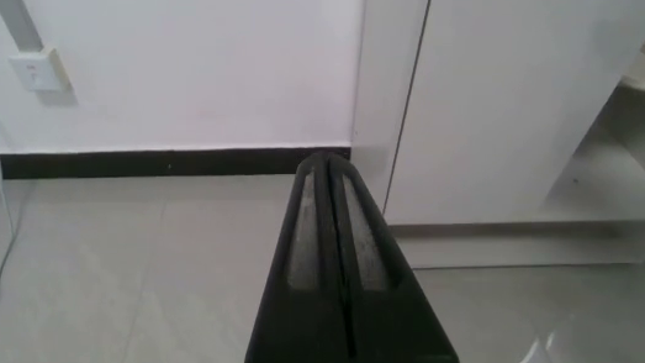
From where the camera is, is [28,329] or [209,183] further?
[209,183]

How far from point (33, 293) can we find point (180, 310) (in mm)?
231

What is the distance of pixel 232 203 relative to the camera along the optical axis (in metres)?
0.710

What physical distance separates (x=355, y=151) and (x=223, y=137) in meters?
0.233

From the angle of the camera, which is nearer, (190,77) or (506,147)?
(506,147)

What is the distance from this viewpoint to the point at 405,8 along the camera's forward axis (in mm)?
374

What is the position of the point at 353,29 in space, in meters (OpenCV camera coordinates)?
(0.043, -0.224, 0.596)

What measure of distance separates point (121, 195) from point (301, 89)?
378 mm

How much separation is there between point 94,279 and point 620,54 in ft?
2.365

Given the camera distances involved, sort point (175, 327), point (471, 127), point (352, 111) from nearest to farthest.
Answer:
point (471, 127) < point (175, 327) < point (352, 111)

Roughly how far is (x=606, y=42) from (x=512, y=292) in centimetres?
38.8

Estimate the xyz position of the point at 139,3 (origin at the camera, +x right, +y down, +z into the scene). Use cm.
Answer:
(-25.5, -24.9, 54.1)

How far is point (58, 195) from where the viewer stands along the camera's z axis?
69.6 centimetres

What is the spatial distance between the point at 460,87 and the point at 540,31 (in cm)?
8.0

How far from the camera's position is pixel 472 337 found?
0.583m

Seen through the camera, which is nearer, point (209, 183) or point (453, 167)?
point (453, 167)

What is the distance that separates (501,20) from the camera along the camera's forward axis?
36.3 centimetres

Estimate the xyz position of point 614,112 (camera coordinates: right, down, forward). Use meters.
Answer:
(0.474, -0.112, 0.686)

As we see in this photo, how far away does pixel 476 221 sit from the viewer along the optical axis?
0.565m

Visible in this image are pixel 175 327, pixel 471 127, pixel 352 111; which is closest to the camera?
pixel 471 127

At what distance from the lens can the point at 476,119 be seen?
437mm

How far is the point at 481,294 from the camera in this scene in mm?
630

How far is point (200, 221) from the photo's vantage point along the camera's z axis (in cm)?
68.0
